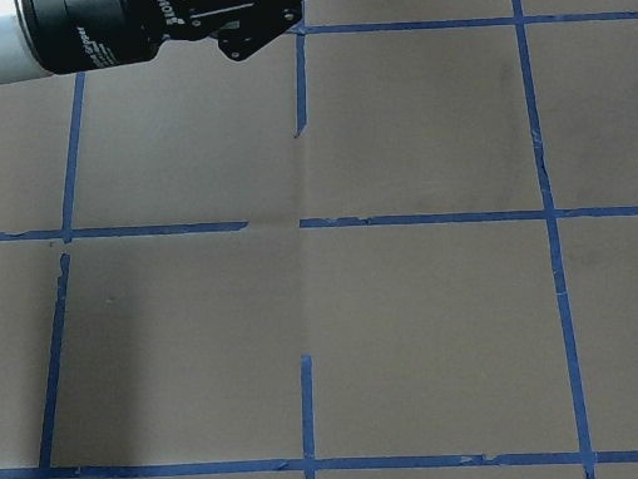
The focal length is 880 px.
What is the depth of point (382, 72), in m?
0.951
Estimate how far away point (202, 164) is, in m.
0.919
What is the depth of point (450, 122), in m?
0.922
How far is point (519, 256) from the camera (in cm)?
86.0
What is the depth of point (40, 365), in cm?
83.7
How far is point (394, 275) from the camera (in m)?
0.861
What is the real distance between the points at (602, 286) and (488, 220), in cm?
12.5
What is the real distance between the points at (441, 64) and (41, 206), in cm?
45.2
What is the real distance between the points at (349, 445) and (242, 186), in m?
0.286
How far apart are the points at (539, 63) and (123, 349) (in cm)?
53.3
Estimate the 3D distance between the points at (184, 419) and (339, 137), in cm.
33.1
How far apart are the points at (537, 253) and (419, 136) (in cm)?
17.2
